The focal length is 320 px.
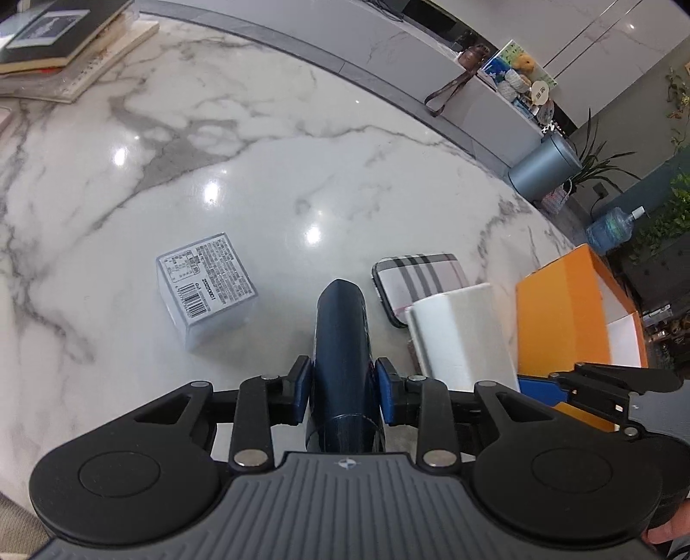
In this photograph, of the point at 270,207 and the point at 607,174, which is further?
the point at 607,174

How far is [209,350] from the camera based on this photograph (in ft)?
0.635

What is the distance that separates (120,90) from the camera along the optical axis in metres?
0.232

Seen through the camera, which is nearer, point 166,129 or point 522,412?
point 522,412

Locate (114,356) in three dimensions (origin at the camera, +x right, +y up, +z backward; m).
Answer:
(-0.145, -0.044, -0.161)

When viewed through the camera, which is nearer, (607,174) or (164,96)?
(164,96)

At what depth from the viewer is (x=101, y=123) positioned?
21.0cm

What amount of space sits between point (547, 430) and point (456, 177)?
437 mm

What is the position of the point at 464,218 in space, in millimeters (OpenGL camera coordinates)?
(154, 90, -395)

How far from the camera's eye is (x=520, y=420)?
0.251 feet

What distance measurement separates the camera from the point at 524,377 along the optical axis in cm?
18.2

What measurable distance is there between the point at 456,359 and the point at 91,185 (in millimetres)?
291

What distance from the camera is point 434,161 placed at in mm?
422

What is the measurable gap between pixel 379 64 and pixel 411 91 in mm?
219

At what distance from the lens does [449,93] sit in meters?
1.385

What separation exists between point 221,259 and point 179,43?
0.378 metres

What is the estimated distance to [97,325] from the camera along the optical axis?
0.161m

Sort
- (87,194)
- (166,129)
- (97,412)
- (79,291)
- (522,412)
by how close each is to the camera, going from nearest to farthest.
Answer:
(522,412) → (97,412) → (79,291) → (87,194) → (166,129)

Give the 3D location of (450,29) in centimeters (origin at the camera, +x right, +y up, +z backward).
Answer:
(57.4, 141.3, -127.2)

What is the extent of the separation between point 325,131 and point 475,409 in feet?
1.107

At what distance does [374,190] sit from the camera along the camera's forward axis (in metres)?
0.332

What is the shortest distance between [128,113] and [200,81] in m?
0.100

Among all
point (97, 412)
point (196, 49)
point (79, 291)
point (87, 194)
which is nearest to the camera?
point (97, 412)
